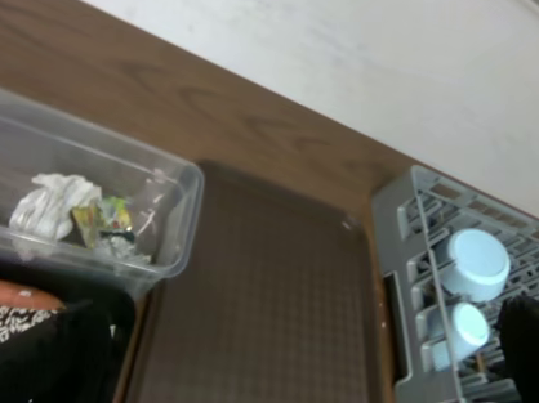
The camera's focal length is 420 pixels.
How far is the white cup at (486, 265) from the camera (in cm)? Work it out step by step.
True size ~ 9.4 cm
Edge pixels: (448, 265), (509, 265)
Apparent size = 509 - 448 = 61 px
Distance from the camera = focal length * true size / apparent size = 420 * 9.4 / 61 = 64.7 cm
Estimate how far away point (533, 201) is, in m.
1.026
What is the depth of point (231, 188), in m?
0.583
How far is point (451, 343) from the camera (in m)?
0.501
